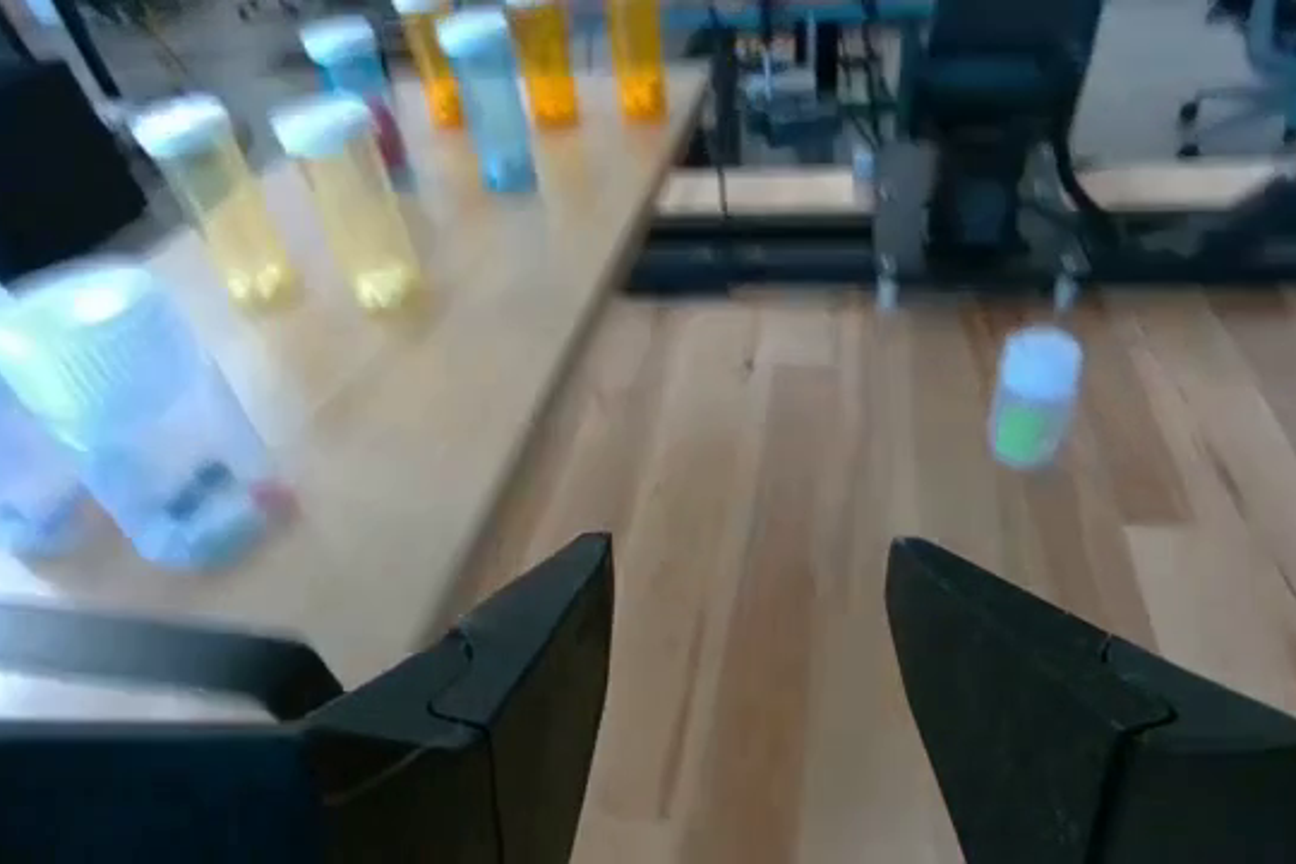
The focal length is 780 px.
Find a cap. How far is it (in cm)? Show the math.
Location: (318, 121)
Opposite edges: (276, 136), (371, 113)
Size in the image = sqrt((371 - 276)**2 + (136 - 113)**2) = 98 px
Physical size ~ 2.7 cm
Depth = focal length * physical size / size in the image = 780 * 2.7 / 98 = 21.5 cm
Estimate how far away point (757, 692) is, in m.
0.29
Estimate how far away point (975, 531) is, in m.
0.34
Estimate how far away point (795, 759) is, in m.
0.27
